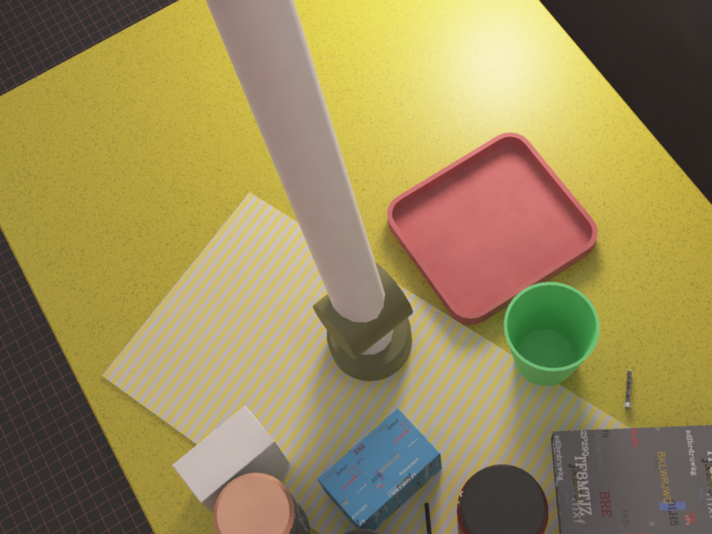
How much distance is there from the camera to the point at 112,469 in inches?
75.87

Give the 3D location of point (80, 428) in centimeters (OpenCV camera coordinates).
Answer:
(-50.4, 29.5, 196.3)

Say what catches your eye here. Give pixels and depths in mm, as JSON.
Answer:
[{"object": "bolt", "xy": [628, 390], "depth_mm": 1084}, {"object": "tray", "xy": [491, 227], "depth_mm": 1171}]

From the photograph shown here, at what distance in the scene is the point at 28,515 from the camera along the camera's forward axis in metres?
1.909

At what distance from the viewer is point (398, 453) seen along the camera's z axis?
101.7 centimetres

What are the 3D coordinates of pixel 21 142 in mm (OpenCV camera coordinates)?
(-397, -148, 1275)

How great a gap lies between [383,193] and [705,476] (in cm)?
45.1

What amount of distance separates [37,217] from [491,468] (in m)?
0.616

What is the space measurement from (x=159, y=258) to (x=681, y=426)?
0.582 metres

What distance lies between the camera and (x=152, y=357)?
3.773 ft

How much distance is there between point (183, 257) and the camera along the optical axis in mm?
1196

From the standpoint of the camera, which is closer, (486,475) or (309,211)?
(309,211)

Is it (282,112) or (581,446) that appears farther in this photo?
(581,446)

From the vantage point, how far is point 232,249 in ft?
3.909

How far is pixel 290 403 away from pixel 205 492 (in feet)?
0.520

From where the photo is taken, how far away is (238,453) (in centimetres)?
100.2

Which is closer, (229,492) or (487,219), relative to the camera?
(229,492)

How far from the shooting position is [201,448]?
3.305ft
